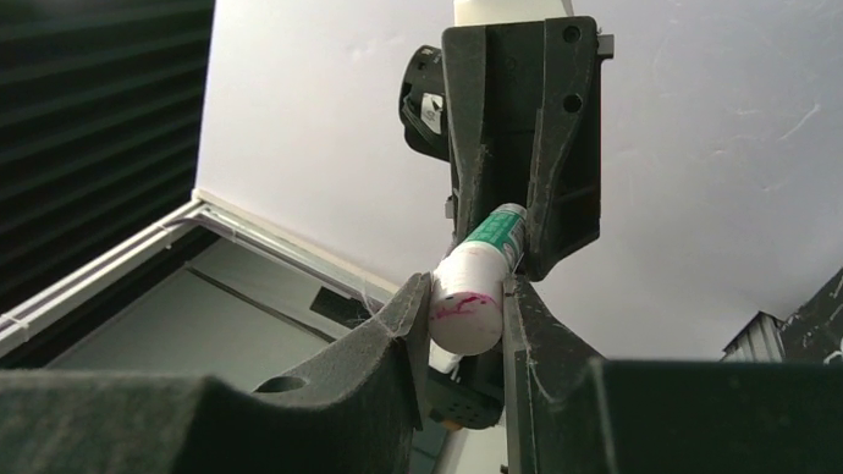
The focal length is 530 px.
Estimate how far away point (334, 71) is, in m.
0.782
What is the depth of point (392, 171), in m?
0.836
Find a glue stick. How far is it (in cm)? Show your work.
Position in the image: (470, 273)
Edges: (437, 266), (502, 283)
Apparent size = √((502 - 437)² + (283 - 266)²) = 67 px
Physical size ≈ 1.9 cm
Distance = focal length · physical size / apparent size = 530 · 1.9 / 67 = 15.0 cm
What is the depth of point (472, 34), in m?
0.240
